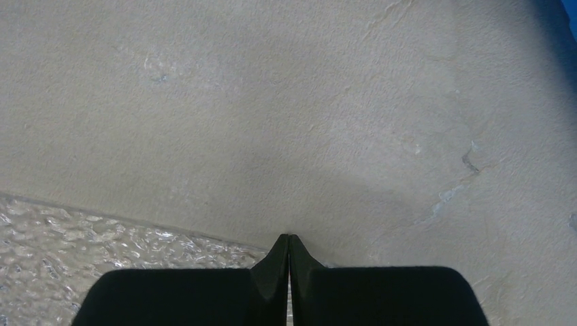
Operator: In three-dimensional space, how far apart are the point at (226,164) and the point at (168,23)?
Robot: Straight-line distance, the point at (226,164) to the point at (168,23): 7.0cm.
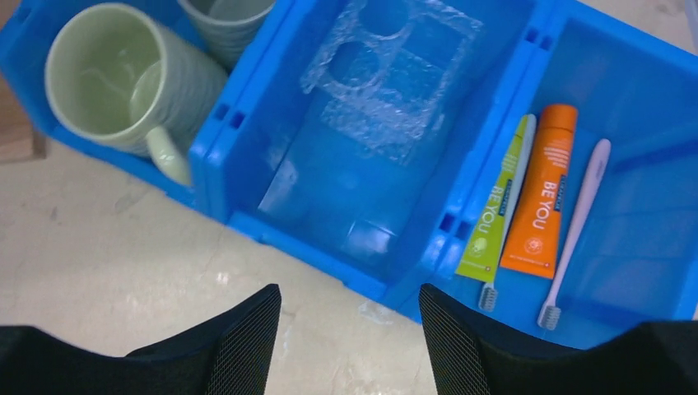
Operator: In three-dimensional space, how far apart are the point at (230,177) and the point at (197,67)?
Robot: Straight-line distance, the point at (230,177) to the point at (197,67): 9.2cm.
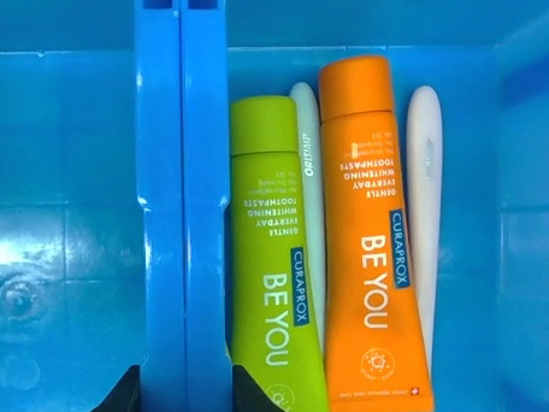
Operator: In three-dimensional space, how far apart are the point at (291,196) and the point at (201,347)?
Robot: Straight-line distance, the point at (291,196) to the point at (201,347): 10.4cm.
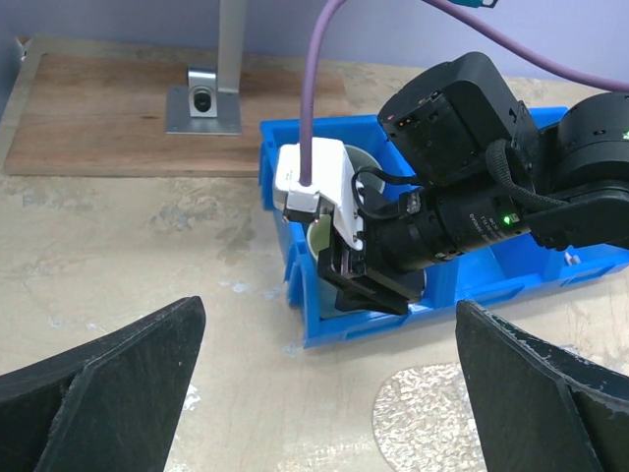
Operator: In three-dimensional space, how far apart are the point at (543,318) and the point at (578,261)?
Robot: Straight-line distance, the point at (543,318) to the point at (578,261): 12.0cm.
